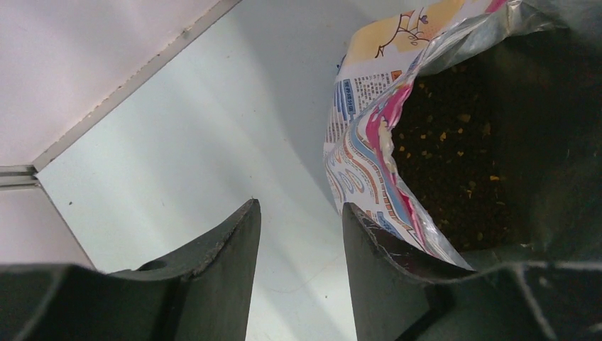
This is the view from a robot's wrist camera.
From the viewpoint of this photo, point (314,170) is 18 in away.
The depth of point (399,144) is 15 in.
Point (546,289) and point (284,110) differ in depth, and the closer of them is point (546,289).
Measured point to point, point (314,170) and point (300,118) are 3 in apart.
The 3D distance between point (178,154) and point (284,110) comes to 7 in.
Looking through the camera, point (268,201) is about 18 in away.
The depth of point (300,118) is 18 in.
